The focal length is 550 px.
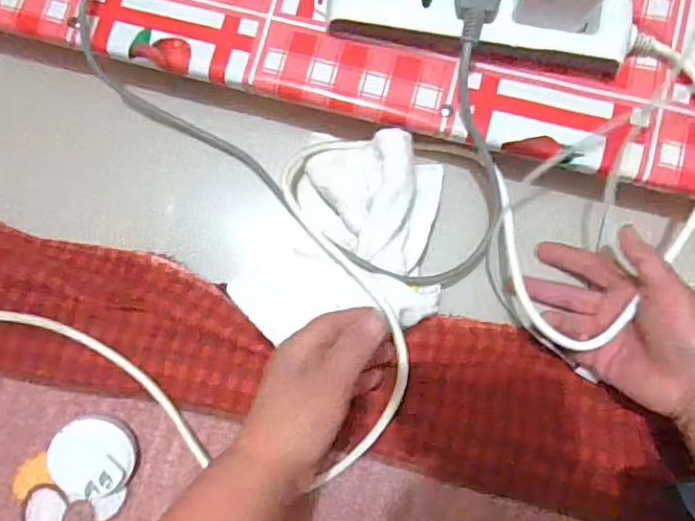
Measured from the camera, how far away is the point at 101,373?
1.375 feet

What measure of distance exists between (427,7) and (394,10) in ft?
0.074

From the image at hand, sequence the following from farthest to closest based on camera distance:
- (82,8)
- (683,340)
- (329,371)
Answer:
(82,8)
(683,340)
(329,371)

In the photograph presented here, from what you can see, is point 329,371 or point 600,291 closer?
point 329,371

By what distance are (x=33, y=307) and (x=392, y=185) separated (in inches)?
11.52

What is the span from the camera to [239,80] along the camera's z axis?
415 millimetres

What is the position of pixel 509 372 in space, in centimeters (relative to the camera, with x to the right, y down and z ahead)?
(12.5, 8.6, 43.6)

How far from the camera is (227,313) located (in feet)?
1.406

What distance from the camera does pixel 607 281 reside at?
429mm

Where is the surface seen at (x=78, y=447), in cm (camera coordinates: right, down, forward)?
(-19.8, 13.8, 40.2)

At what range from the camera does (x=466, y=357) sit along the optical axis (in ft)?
1.428

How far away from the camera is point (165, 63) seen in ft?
1.360

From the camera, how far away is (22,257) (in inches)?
16.99

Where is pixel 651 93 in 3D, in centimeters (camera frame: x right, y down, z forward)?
(21.9, -12.1, 40.6)

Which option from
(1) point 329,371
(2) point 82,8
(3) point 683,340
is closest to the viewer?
(1) point 329,371

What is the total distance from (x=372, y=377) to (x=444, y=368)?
58 mm

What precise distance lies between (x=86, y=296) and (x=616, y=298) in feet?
1.339

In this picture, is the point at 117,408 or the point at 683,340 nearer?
the point at 683,340

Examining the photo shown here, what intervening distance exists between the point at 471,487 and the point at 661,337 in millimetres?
177

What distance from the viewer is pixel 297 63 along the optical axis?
1.348 ft

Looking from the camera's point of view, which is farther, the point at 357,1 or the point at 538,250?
the point at 538,250

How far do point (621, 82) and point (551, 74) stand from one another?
5.1 centimetres

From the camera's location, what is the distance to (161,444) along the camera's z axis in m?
0.432
